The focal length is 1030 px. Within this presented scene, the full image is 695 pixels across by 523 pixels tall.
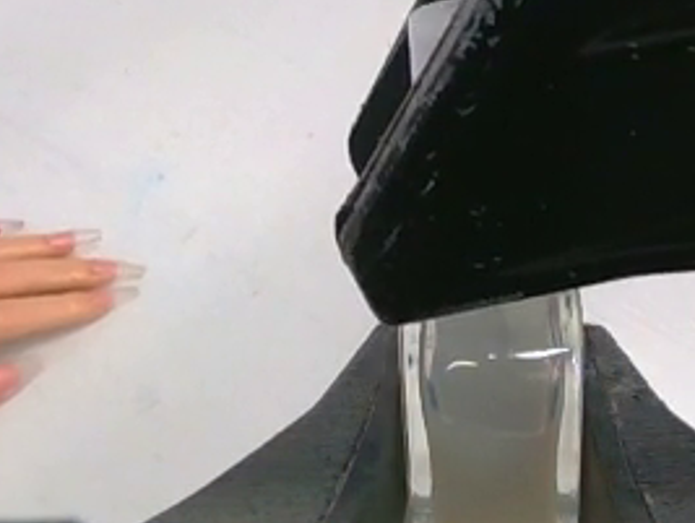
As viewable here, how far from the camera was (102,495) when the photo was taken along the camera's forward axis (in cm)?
41.7

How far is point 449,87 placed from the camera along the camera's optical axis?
8.8 centimetres

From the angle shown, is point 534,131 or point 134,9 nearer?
point 534,131

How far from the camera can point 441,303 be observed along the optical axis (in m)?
0.103

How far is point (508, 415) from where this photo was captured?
0.371 ft

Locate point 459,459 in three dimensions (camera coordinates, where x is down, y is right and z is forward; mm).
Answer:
(22, 13, 116)

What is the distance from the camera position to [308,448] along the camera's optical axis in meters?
0.101

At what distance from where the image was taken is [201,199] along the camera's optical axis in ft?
1.645

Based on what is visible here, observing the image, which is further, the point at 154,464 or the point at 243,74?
the point at 243,74

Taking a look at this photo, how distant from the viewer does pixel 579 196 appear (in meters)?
0.093

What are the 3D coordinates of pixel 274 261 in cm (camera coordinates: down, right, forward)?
(0.0, -3.2, 48.4)

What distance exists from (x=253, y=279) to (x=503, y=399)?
37.0 centimetres

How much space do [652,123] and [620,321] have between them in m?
0.406

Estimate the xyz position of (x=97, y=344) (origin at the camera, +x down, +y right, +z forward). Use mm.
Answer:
(35, -104, 454)

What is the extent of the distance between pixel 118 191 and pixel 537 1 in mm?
436

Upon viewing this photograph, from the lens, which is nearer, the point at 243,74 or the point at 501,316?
the point at 501,316

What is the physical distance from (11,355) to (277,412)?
11.1cm

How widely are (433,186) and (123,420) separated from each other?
0.362 metres

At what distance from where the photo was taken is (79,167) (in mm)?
507

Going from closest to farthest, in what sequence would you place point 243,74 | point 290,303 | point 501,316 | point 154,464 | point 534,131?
point 534,131
point 501,316
point 154,464
point 290,303
point 243,74

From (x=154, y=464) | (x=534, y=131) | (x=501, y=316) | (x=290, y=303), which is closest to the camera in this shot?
(x=534, y=131)

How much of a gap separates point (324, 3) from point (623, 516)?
53.0cm

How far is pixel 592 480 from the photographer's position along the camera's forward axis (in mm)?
107
